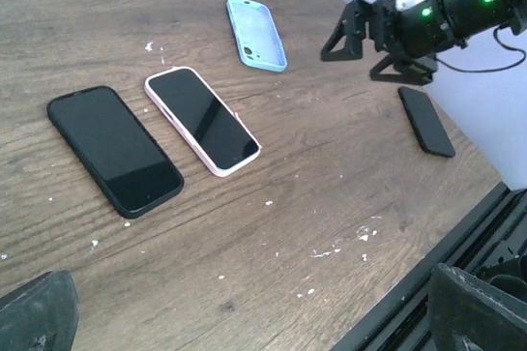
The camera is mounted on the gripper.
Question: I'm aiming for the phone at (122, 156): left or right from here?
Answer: Left.

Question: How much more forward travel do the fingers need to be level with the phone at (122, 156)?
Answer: Roughly 10.7 inches.

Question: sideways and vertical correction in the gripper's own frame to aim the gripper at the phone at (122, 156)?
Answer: 5.1 inches to the left and 3.5 inches down.

